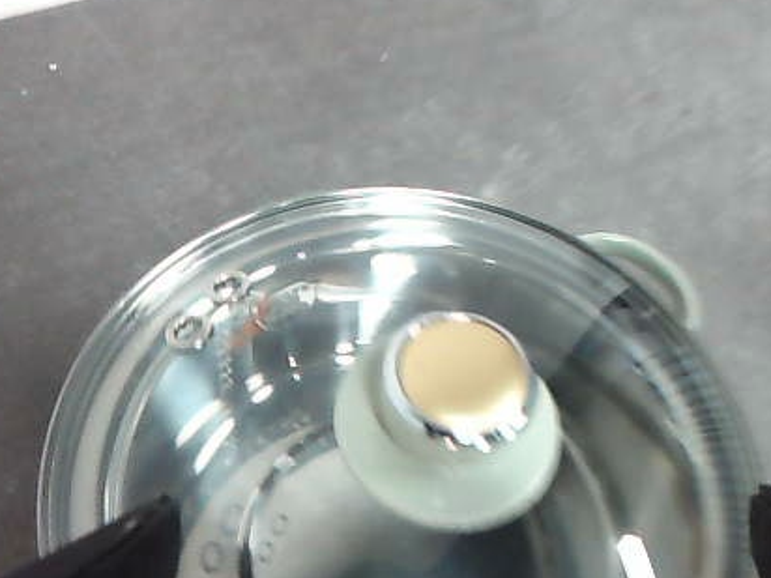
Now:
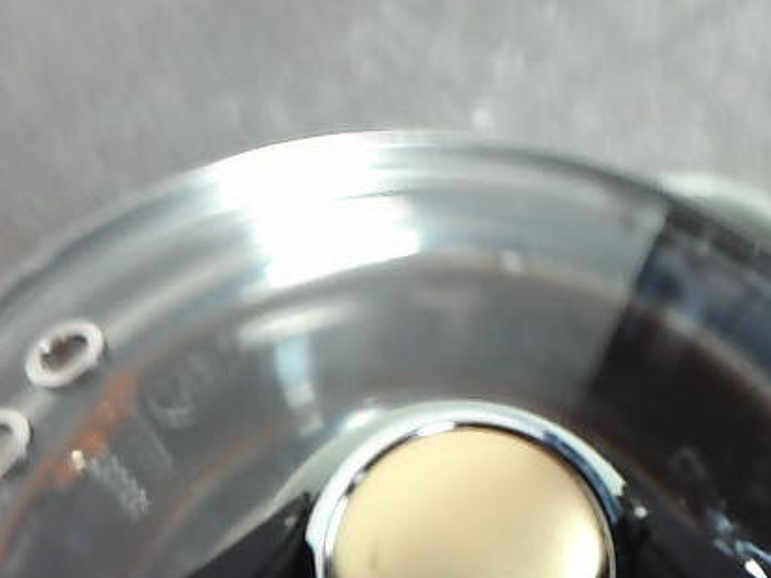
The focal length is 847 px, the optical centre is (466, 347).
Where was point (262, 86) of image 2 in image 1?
[332, 143]
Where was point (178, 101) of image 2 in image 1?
[269, 143]
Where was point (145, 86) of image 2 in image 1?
[246, 128]
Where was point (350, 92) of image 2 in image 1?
[396, 158]
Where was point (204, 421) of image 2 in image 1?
[292, 318]
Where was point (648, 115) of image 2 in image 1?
[612, 211]
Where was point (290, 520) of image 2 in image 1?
on the gripper
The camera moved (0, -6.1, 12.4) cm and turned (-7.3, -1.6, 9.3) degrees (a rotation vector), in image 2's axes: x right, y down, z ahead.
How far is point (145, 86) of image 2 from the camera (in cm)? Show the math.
In image 1: (246, 128)
Lens distortion: small
Corrected for the turn = (246, 128) rotated by (7.3, 1.6, -9.3) degrees = (221, 50)
Disparity in x = 221 - 145 = 76 px
Pixels from centre = 221 - 466 = -245 px
Depth = (focal length * move right - pixels from centre * move ahead) / disparity = (847 * 0 - (-245) * 12.4) / 76 = (0 - (-3038)) / 76 = 3038 / 76 = 40.0 cm
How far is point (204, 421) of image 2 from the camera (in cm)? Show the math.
In image 1: (292, 318)
Lens distortion: small
Corrected for the turn = (292, 318) rotated by (7.3, 1.6, -9.3) degrees = (304, 237)
Disparity in y = 237 - 421 = -184 px
Pixels from centre = 237 - 347 = -110 px
Depth = (focal length * move down - pixels from centre * move ahead) / disparity = (847 * (-6.1) - (-110) * 12.4) / (-184) = (-5166.7 - (-1364)) / (-184) = -3802.7 / (-184) = 20.7 cm
